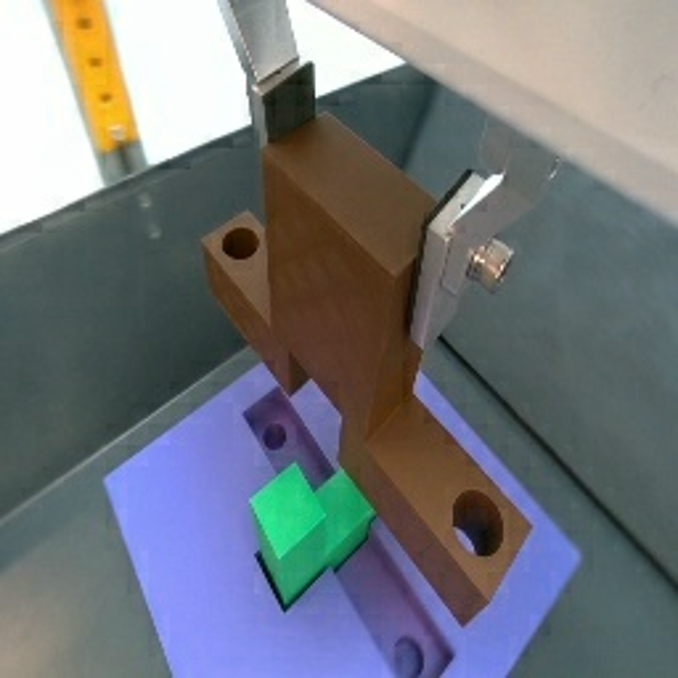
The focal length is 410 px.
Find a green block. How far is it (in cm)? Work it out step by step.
Position in the image: (300, 517)
Endpoints: (268, 487), (313, 577)
Span in pixels = sqrt((313 - 268)^2 + (577 - 487)^2) = 101 px
Physical span ≈ 5.7 cm
Depth = focal length * physical span / span in pixels = 410 * 5.7 / 101 = 23.1 cm
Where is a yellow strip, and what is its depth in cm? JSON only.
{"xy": [96, 75], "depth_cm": 30.4}
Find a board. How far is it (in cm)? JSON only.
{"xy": [186, 541], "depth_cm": 26.3}
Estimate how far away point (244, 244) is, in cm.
23.2
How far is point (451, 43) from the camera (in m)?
0.075
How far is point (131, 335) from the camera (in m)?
0.341
